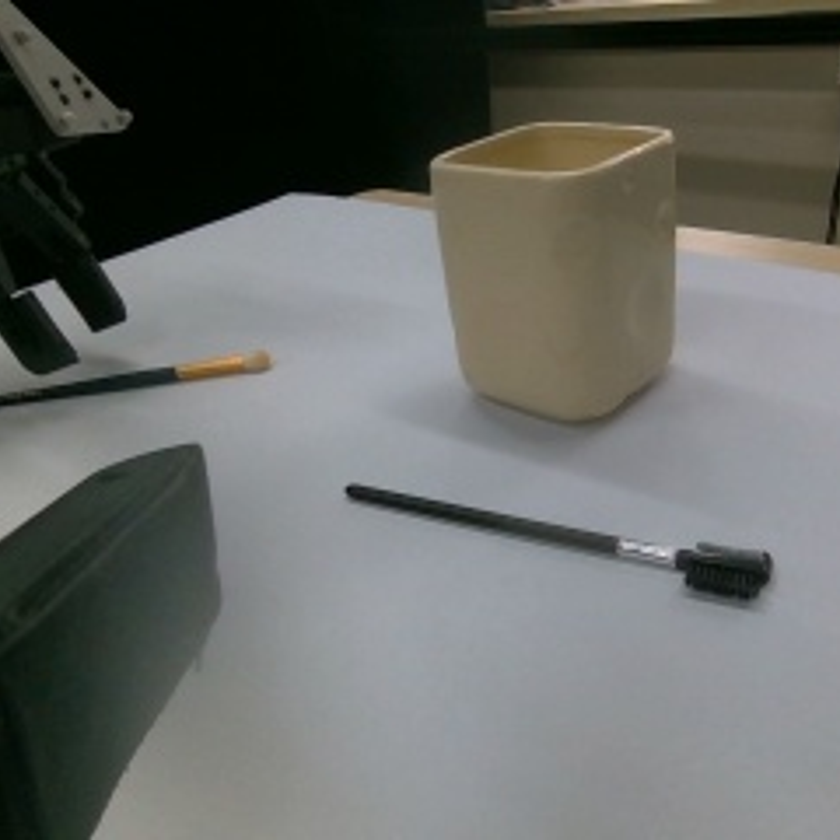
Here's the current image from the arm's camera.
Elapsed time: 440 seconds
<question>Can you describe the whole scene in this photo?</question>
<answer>A pale tabletop holds a cream, rounded-square cup and two slim brushes with dark handles. Dark robotic parts reach in from the left side, and the background is partly black with a beige surface at the upper right.</answer>
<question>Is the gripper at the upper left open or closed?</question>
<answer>It looks open</answer>
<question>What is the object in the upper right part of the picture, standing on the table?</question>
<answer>A cream-colored cup</answer>
<question>How wide do my fingers need to spread to hold the cup @ (561, 264)? Reply in plain English.</question>
<answer>The cup @ (561, 264): about 97 mm.</answer>
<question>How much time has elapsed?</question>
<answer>440 seconds</answer>
<question>How long does the cup @ (561, 264) measure from end to end? Reply in plain English.</question>
<answer>Approximately 136 mm.</answer>
